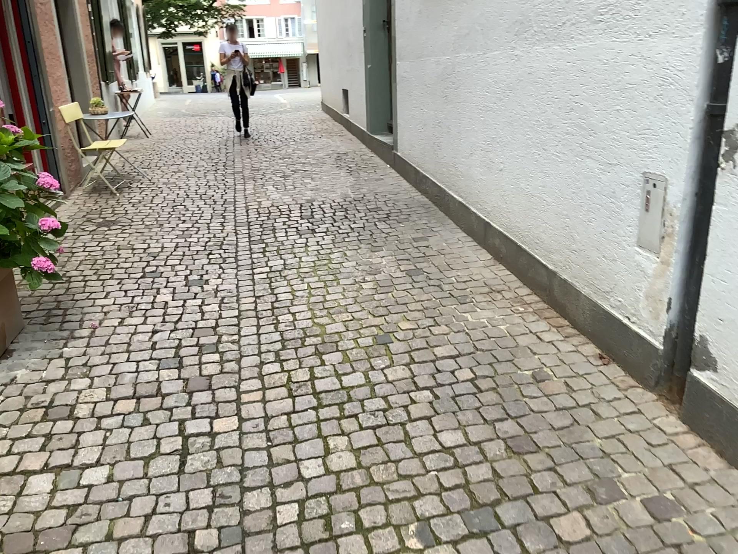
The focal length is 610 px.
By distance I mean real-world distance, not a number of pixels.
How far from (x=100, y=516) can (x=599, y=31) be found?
101 inches

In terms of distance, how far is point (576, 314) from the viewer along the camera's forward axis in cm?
288

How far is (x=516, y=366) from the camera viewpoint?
2.61 m

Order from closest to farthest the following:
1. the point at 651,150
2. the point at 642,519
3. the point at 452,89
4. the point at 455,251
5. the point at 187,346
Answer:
the point at 642,519
the point at 651,150
the point at 187,346
the point at 455,251
the point at 452,89

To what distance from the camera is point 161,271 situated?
388 cm

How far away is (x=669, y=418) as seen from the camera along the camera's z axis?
2.18 metres

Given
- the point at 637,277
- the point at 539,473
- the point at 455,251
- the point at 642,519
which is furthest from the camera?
the point at 455,251

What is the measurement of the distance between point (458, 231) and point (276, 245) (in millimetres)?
1312

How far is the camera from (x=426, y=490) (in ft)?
6.41

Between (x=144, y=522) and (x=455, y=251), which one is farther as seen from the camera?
(x=455, y=251)

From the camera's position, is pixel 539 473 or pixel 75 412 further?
pixel 75 412

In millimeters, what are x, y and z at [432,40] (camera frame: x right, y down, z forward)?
(540, -1837, 4762)

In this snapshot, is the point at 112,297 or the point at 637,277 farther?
the point at 112,297

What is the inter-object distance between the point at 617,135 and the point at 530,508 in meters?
1.49

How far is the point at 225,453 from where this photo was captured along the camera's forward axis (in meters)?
2.19

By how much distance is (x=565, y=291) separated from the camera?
9.77 feet

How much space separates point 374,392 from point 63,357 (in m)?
1.47

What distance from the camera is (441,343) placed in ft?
9.34

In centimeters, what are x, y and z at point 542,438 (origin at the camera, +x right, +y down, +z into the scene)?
(63, 56, 214)

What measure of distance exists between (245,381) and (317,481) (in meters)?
0.74

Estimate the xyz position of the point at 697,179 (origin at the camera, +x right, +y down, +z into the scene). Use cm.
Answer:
(111, -32, 203)

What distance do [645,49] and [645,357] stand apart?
1.15m

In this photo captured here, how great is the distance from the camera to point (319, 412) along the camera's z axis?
2395mm
